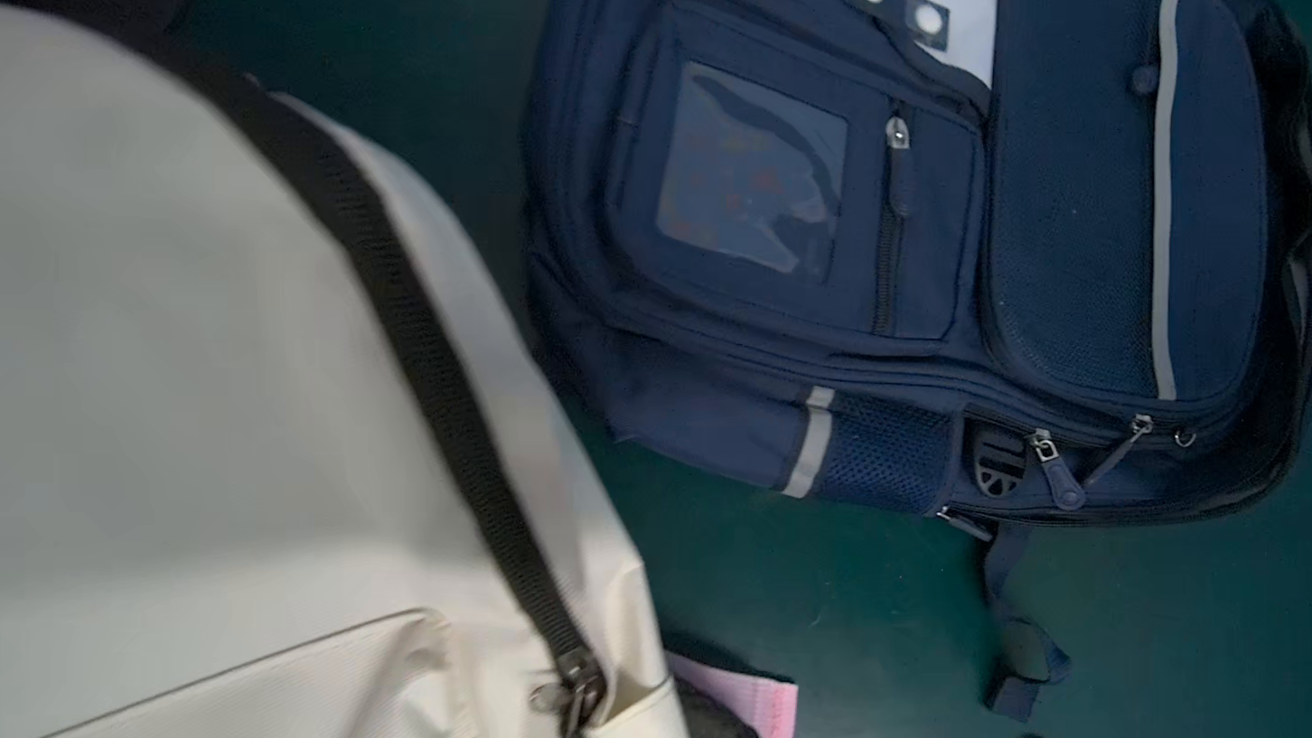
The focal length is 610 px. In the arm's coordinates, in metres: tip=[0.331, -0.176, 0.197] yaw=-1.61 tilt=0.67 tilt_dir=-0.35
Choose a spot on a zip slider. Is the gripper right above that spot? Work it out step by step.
Zip slider: pixel (569, 686)
Where the gripper would land: (642, 613)
Error right in the image ≈ -0.020 m
Error up in the image ≈ -0.018 m
Image right, in the arm's axes = (cos(yaw), sin(yaw)) = (cos(-1.61), sin(-1.61)) = (-0.039, -0.999)
Image up, in the arm's axes = (-sin(yaw), cos(yaw)) = (0.999, -0.039)
Move = error right · image right + error up · image up = -0.020 · (-0.039, -0.999) + (-0.018) · (0.999, -0.039) = (-0.017, 0.021) m
New position = tip + move = (0.331, -0.176) + (-0.017, 0.021) = (0.314, -0.155) m
Distance to move = √((-0.017)² + 0.021²) = 0.027 m
Lined up (within 0.02 m)? 0.027 ≥ 0.02, so no
